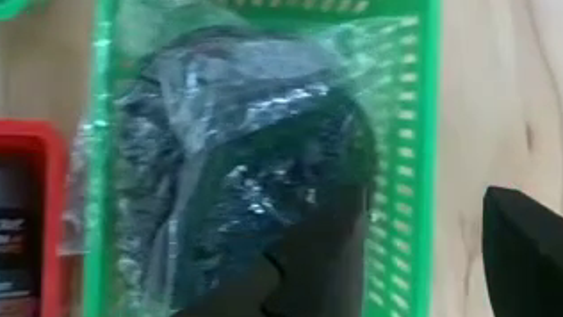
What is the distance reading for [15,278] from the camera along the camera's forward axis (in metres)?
0.23

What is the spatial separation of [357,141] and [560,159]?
0.11 m

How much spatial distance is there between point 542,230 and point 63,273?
163mm

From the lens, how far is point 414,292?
0.674ft

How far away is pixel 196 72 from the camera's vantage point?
7.55 inches

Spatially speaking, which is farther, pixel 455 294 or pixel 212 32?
pixel 455 294

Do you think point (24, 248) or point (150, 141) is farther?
point (24, 248)

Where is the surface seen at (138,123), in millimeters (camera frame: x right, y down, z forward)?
(-44, -11, 191)

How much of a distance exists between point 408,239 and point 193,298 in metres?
0.08

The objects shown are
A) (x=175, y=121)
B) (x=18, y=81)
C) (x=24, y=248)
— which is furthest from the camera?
(x=18, y=81)

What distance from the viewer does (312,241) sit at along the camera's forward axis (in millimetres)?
81

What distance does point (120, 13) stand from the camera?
0.19 m

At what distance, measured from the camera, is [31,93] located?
24.9 centimetres

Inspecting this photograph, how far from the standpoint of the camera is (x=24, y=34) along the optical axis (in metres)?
0.25

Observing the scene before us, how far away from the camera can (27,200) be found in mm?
232

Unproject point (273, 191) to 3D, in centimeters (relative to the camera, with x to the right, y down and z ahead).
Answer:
(-0.2, 1.1, 20.3)

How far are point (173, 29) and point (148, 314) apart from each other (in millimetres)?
97

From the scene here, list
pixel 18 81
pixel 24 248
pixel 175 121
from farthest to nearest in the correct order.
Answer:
1. pixel 18 81
2. pixel 24 248
3. pixel 175 121

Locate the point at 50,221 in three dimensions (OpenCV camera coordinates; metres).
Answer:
(-0.071, 0.019, 0.196)

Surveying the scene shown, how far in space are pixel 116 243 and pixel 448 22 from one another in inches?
6.42

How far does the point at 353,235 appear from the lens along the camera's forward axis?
0.08 m

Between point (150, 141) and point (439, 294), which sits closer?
point (150, 141)

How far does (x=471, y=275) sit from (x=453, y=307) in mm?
17
